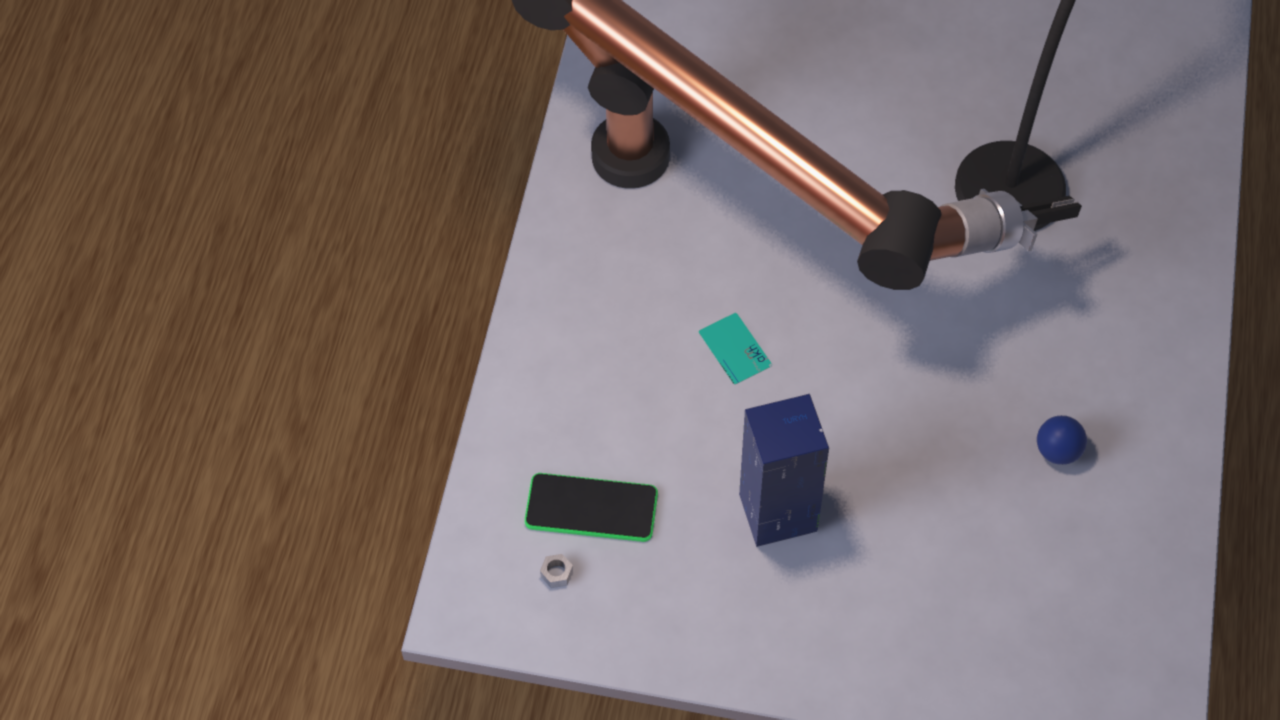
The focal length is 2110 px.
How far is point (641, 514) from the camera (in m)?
2.40
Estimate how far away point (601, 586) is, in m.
2.36
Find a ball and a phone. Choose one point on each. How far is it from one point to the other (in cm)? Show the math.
Ball: at (1061, 440), depth ≈ 239.0 cm
Phone: at (591, 507), depth ≈ 240.4 cm
Offset in the image plane ≈ 53.8 cm
Depth offset = 240.4 - 239.0 = 1.4 cm
Distance = sqrt(offset in the image plane^2 + depth offset^2) = sqrt(53.8^2 + 1.4^2) = 53.8 cm
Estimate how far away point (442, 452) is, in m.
3.43
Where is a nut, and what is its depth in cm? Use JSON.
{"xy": [556, 562], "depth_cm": 236.9}
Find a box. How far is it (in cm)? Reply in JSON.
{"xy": [783, 469], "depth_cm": 223.4}
